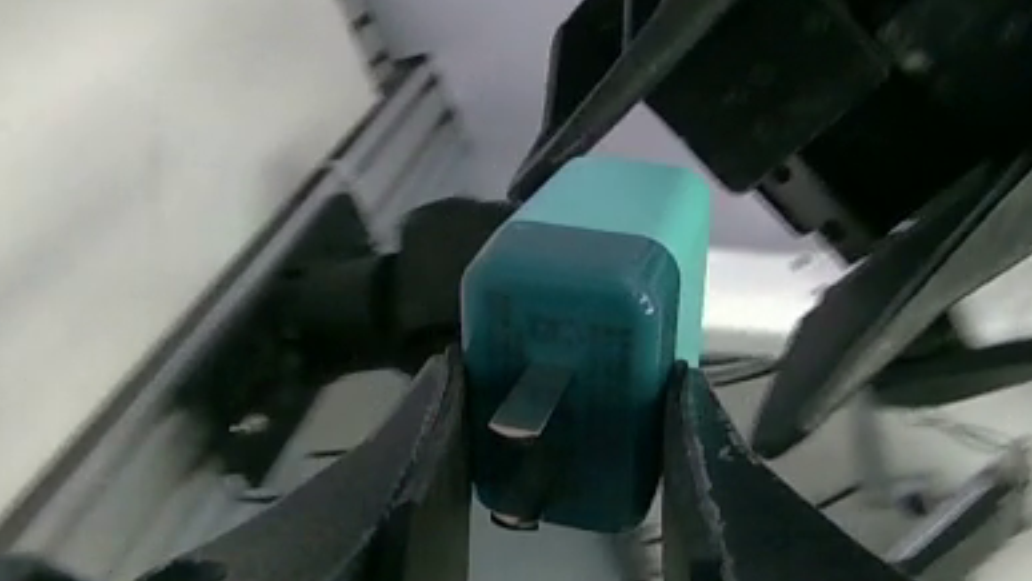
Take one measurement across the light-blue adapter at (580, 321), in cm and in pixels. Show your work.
Physical span ≈ 5.4 cm
Edges: (563, 525), (594, 159)
Span in the image = √((594 - 563)² + (525 - 159)²) = 367 px
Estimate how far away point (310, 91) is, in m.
0.65
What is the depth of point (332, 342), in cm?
54.9
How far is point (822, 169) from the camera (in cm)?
25.9
